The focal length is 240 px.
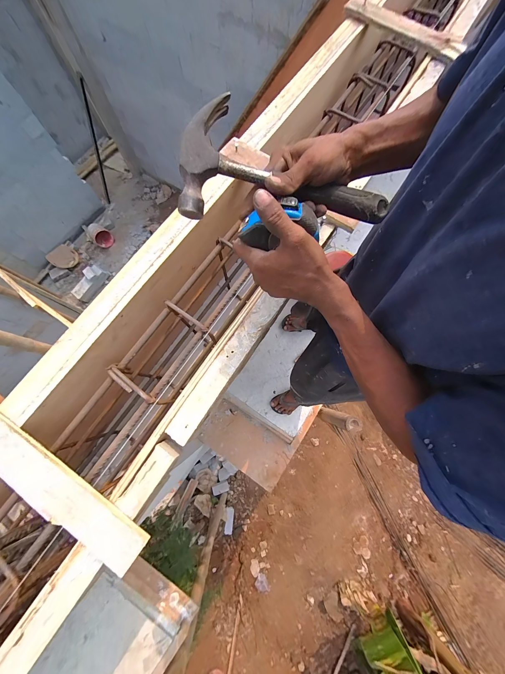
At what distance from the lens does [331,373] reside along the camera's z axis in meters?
0.57

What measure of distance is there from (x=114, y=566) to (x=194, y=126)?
0.50m

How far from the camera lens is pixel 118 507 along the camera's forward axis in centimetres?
32.5

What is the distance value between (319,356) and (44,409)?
559mm

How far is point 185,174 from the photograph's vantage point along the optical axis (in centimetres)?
23.8

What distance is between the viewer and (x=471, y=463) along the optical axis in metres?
0.17

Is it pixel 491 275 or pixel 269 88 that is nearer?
pixel 491 275

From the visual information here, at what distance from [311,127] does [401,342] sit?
2.205ft

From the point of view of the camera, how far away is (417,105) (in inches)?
10.83

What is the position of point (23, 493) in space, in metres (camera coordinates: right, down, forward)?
(-0.301, 0.205, 0.315)

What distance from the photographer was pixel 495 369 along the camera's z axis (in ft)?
0.52

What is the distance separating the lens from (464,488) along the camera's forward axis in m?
0.17

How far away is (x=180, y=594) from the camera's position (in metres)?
1.10

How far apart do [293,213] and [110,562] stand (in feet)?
1.53

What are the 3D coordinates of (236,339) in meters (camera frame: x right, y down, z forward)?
(-0.025, 0.004, 0.388)

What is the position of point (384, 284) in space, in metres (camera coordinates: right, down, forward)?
(0.163, -0.065, 0.297)

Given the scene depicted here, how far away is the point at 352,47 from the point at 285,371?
3.681 ft

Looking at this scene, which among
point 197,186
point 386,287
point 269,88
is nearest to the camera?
point 197,186

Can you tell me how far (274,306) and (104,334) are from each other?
283 millimetres

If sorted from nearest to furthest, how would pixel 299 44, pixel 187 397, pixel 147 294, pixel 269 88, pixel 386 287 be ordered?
1. pixel 386 287
2. pixel 187 397
3. pixel 147 294
4. pixel 299 44
5. pixel 269 88

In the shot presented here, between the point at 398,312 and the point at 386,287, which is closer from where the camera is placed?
the point at 398,312

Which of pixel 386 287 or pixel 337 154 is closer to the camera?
pixel 337 154

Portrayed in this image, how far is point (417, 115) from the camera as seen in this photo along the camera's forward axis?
272 millimetres
